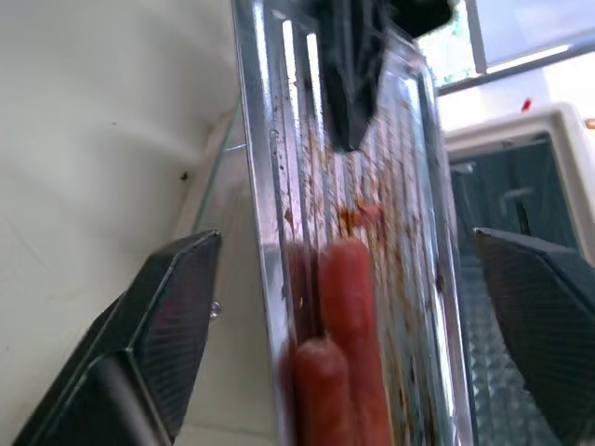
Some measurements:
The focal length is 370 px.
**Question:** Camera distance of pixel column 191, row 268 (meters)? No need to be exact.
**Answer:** 0.08

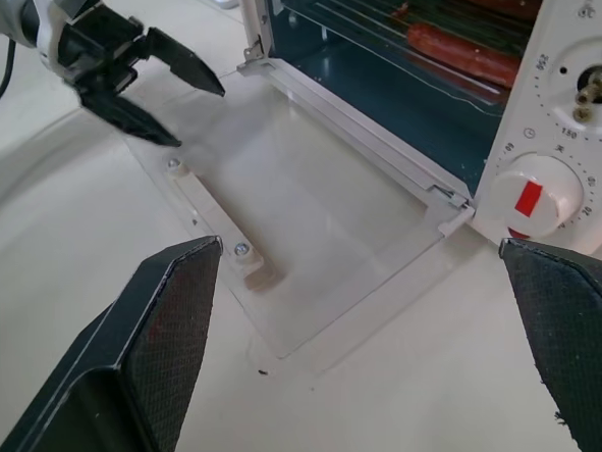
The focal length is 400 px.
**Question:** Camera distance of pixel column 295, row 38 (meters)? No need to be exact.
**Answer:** 0.38

